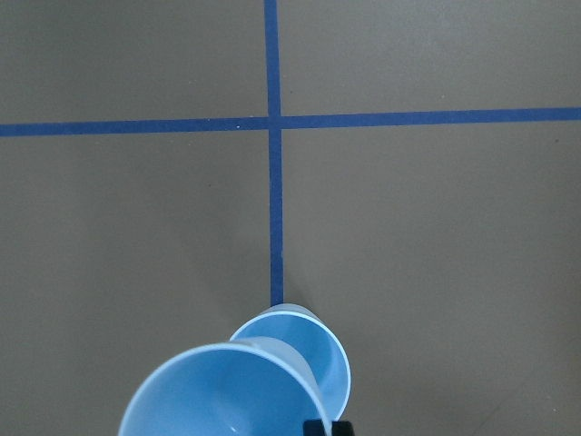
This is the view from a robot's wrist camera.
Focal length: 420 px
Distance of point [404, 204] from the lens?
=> Roughly 31.9 centimeters.
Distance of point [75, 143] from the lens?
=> Roughly 32.4 centimeters.
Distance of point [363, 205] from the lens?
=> Roughly 31.9 centimeters.
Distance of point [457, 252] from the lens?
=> Roughly 31.8 centimeters.
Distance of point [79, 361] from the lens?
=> Roughly 32.1 centimeters.
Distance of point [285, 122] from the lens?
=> Roughly 32.1 centimeters.
